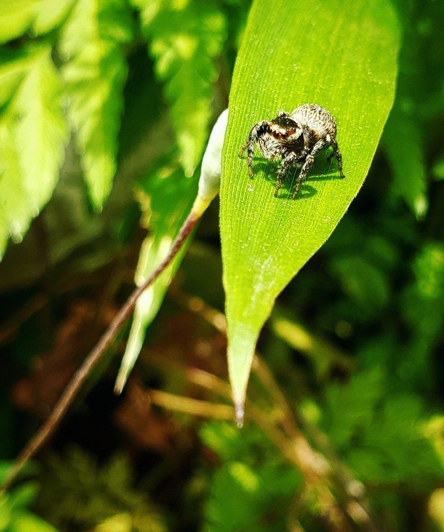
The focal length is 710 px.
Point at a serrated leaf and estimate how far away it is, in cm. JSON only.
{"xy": [41, 129], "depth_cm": 8.8}
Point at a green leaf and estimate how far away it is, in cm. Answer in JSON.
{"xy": [154, 251], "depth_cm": 8.9}
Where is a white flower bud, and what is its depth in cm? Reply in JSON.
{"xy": [212, 161], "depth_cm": 6.4}
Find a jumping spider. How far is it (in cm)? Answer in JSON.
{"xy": [293, 141], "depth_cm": 6.2}
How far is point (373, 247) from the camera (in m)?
0.132
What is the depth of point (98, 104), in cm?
8.7
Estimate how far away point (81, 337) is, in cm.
12.8
